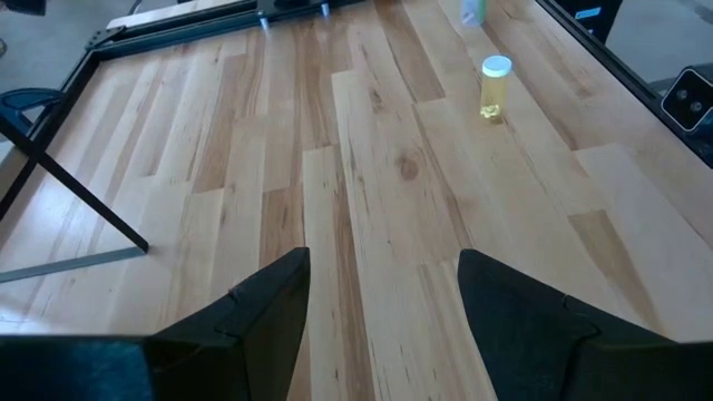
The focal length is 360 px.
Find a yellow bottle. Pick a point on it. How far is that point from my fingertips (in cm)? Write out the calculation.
Where the fingertips would meet: at (392, 266), depth ≈ 11.0 cm
Yellow bottle: at (496, 65), depth ≈ 34.9 cm
Ahead = object depth - fingertip depth = 34.9 - 11.0 = 23.9 cm
Right of the fingertips ≈ 12.4 cm
Down from the fingertips ≈ -15.4 cm
Distance = √(ahead² + right² + down²) = √(23.9² + 12.4² + (-15.4)²) = 31.0 cm
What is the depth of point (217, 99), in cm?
50.6
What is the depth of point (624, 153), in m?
0.34
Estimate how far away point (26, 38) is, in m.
3.06
